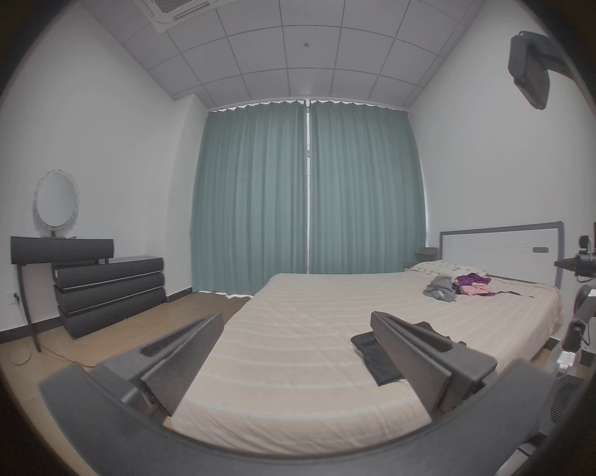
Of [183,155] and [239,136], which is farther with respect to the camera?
[239,136]

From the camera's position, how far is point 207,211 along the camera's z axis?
200.8cm

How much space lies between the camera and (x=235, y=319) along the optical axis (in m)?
0.599

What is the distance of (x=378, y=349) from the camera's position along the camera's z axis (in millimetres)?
372

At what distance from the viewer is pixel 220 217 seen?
200.1 centimetres

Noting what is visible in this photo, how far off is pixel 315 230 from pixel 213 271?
4.783 feet

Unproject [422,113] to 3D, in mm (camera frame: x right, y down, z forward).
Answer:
(1809, -1801, 1569)

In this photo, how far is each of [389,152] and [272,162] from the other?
1.627 meters

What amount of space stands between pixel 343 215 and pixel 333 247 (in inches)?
16.17

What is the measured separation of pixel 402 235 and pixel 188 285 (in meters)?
2.954

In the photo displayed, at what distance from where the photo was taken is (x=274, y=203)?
1956mm

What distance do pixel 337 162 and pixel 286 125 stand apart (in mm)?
895

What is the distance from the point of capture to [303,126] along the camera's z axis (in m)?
1.953

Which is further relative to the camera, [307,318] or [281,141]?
[281,141]

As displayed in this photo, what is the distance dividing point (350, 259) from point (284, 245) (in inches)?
32.29

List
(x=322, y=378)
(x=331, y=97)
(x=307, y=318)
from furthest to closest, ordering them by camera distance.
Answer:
1. (x=331, y=97)
2. (x=307, y=318)
3. (x=322, y=378)

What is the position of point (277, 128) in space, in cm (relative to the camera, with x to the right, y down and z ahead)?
(-26.1, -153.1, 197.4)

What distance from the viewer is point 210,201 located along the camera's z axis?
200.9 centimetres

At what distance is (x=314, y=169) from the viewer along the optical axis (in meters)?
1.931

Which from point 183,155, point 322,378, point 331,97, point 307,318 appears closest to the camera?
point 322,378

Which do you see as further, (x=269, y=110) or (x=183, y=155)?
(x=269, y=110)

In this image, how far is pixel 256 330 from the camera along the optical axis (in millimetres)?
529

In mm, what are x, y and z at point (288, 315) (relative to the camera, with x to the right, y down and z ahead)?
(-35, 342, 675)
